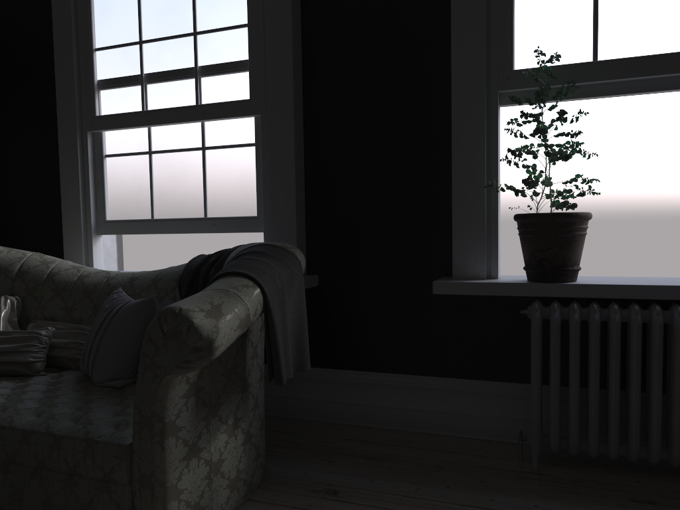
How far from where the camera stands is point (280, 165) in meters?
3.54

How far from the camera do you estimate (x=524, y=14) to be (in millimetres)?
3036

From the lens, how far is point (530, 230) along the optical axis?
2893 mm

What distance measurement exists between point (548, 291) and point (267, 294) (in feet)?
4.70

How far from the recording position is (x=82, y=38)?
4052 millimetres

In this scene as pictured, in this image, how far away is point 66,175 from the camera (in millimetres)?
4147

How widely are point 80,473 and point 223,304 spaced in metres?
0.88

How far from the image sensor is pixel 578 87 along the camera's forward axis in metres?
2.80

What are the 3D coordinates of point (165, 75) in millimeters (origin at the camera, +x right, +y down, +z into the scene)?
(-1146, -1254, 3857)

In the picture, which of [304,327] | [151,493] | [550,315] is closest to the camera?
[151,493]

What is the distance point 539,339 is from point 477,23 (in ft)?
5.42

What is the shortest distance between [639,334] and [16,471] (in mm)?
2733

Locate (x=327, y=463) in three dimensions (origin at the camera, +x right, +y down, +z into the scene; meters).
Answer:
(-0.07, 1.01, 3.01)

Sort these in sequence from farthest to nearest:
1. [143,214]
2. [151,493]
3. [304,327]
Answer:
[143,214], [304,327], [151,493]

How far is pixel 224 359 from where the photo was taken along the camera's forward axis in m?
2.38

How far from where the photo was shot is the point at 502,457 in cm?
304

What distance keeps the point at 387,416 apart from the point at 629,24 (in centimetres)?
244

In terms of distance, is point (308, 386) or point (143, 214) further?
point (143, 214)

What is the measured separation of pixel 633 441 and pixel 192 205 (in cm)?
289

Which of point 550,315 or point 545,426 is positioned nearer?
point 550,315

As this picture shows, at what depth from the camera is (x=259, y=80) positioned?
3583 mm

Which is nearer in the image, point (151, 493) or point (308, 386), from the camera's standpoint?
point (151, 493)

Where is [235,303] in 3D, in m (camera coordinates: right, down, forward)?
(-0.38, 0.13, 2.14)
